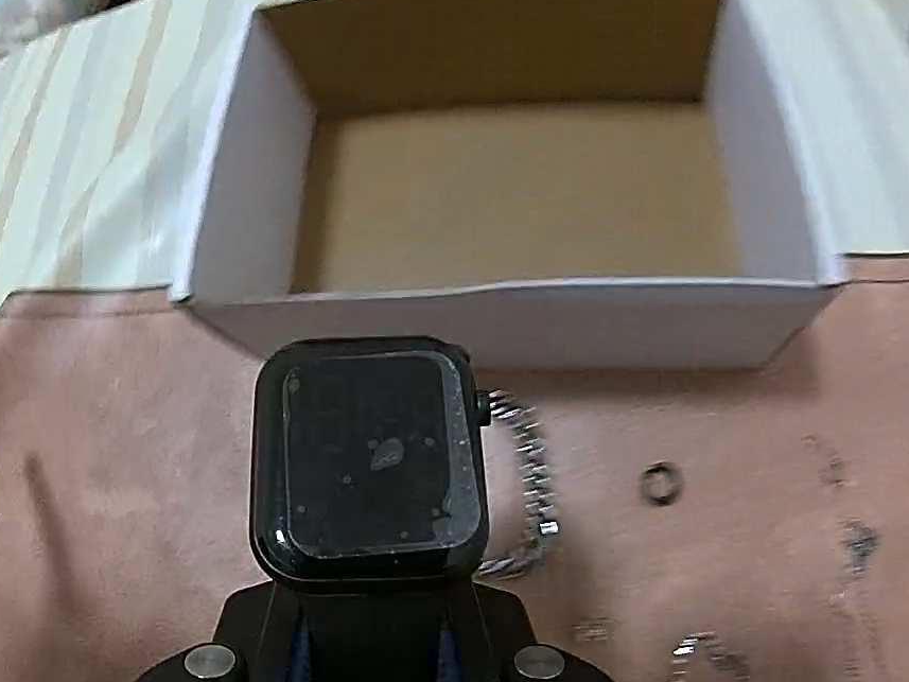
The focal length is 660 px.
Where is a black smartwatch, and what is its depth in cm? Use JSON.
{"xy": [367, 521], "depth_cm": 7.7}
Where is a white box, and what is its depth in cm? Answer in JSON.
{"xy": [538, 172], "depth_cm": 23.9}
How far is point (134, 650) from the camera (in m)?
0.225
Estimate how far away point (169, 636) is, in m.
0.223
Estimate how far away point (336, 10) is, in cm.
21.2
